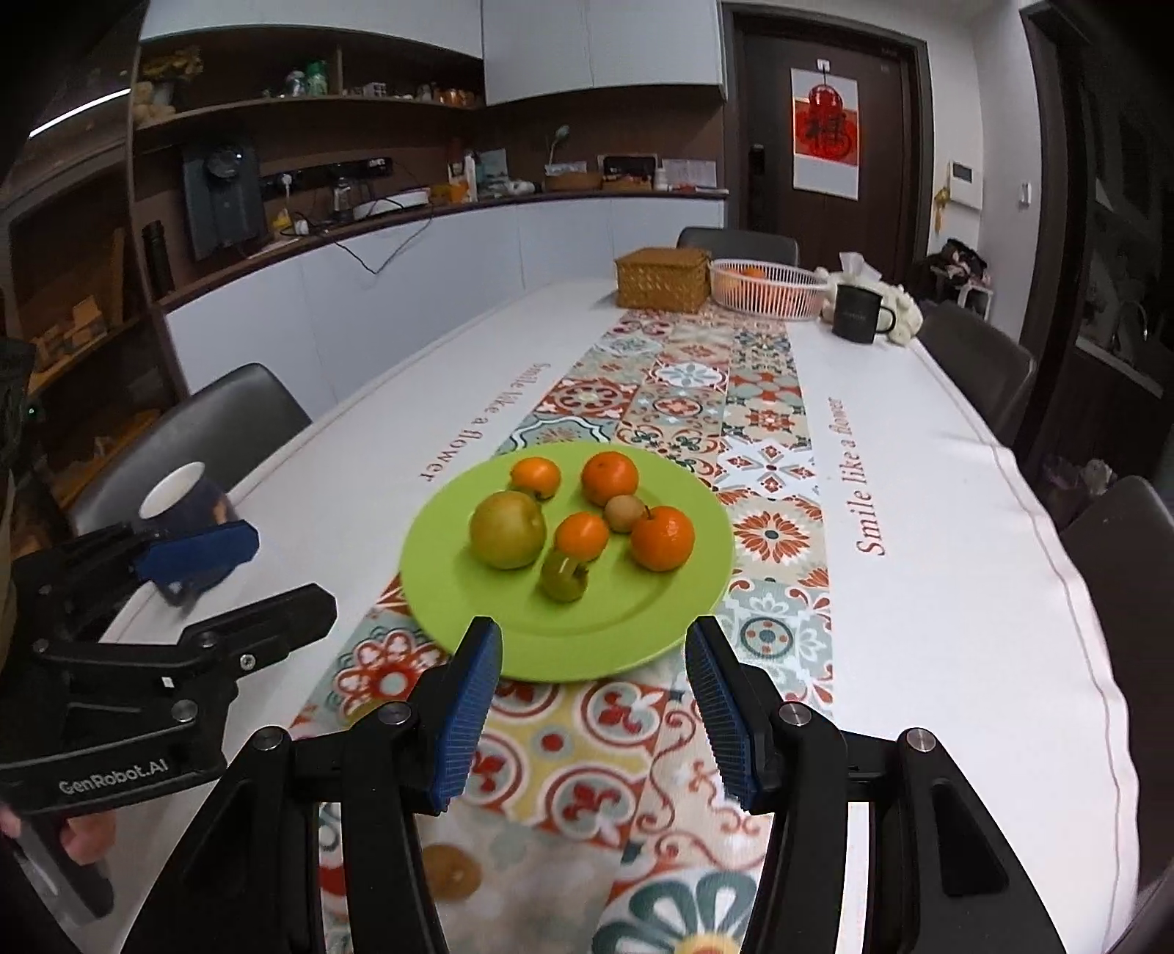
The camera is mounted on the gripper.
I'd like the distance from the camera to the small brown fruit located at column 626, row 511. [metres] about 0.300 metres
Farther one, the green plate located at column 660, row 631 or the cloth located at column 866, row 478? the cloth
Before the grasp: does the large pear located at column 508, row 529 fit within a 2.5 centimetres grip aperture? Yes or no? no
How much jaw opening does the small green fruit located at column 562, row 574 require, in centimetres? about 2.8 centimetres
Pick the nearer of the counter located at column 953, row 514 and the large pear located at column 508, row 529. the large pear
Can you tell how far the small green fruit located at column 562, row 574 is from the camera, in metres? about 0.256 metres
